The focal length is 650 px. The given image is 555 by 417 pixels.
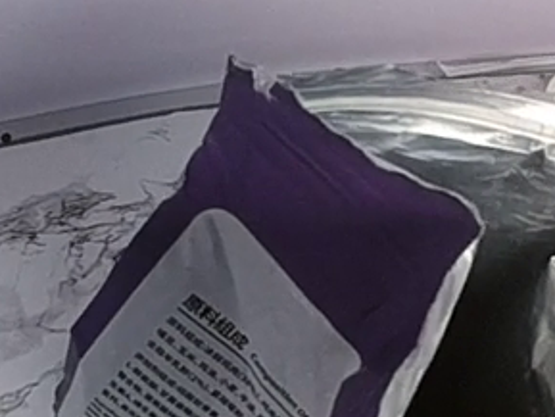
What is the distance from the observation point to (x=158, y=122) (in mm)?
508

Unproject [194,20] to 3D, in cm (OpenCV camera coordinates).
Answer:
(-6.4, -14.6, 48.8)

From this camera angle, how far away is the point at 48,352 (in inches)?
15.55

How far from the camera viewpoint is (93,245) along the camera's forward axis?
0.441 meters

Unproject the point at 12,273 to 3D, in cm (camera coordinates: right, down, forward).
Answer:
(-18.3, 4.2, 42.0)

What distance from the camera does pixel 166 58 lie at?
20.21 inches

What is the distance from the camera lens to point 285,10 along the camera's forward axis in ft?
1.671

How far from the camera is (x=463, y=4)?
0.562 m

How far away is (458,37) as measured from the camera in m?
0.598

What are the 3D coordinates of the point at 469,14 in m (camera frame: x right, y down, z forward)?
(0.178, -0.185, 0.575)

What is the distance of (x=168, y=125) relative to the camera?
1.662 ft

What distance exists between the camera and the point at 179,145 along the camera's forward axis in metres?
0.498
